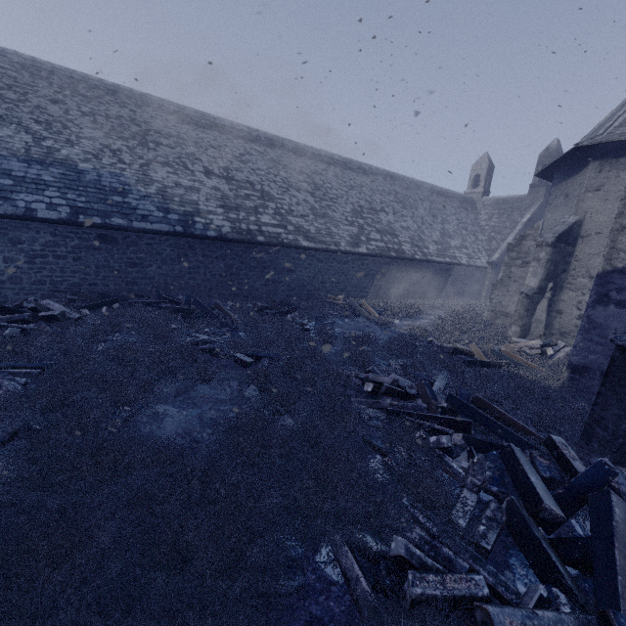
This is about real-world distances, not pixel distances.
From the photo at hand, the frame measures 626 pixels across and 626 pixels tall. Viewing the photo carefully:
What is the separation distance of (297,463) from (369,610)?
1.56 m

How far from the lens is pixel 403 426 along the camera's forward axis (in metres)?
5.02

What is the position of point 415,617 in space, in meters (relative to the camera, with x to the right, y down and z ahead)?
(0.82, 2.46, 2.53)

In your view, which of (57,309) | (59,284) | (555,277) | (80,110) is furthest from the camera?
(80,110)

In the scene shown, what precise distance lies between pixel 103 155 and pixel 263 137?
9.37m

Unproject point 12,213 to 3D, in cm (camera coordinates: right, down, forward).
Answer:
(-854, -282, 889)

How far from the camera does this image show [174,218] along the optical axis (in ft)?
38.0

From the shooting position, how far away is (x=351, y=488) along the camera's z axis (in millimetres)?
3488

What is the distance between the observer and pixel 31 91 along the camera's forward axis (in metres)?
11.9

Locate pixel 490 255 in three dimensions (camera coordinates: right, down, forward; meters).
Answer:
(13.37, -4.31, 23.58)

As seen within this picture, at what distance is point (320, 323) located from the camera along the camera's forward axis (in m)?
11.6

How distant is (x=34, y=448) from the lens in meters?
3.91

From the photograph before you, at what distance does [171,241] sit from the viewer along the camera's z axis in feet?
37.5

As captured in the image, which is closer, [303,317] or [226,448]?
[226,448]

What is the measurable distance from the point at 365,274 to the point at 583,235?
8.88 metres

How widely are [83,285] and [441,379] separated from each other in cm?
1128

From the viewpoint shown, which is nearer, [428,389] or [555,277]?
[428,389]

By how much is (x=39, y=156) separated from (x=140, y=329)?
7.36 meters

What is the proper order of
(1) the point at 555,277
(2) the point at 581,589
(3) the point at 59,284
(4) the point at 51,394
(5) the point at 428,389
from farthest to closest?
(1) the point at 555,277 → (3) the point at 59,284 → (5) the point at 428,389 → (4) the point at 51,394 → (2) the point at 581,589

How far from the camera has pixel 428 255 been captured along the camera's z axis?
63.3ft

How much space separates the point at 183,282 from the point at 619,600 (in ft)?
41.1

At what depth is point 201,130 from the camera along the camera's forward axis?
623 inches

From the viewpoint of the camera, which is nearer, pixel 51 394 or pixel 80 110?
pixel 51 394
